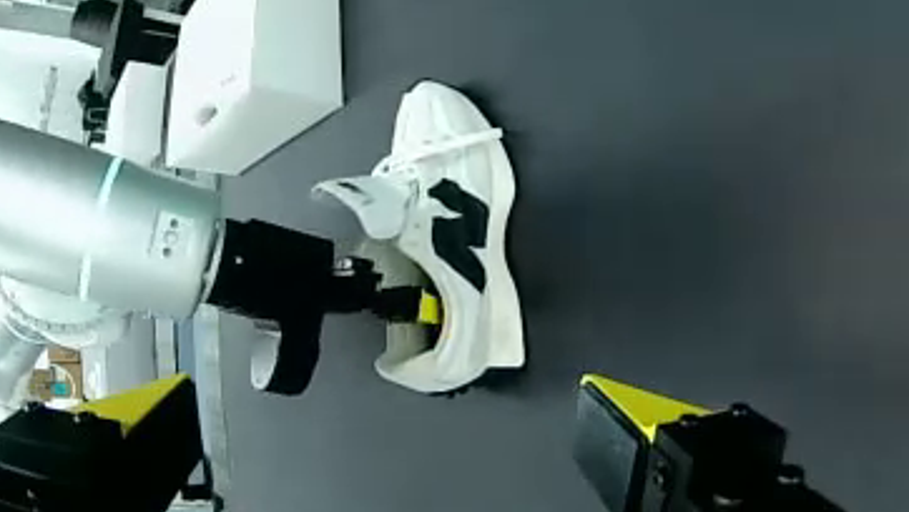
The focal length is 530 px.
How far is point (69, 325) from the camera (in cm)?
32.3
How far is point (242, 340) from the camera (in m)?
0.909
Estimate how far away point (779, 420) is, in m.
0.256
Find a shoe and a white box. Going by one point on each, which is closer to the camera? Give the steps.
Shoe: at (438, 202), depth ≈ 42.8 cm
White box: at (259, 38), depth ≈ 63.3 cm
Compare the depths: 42.8 < 63.3
Closer: shoe
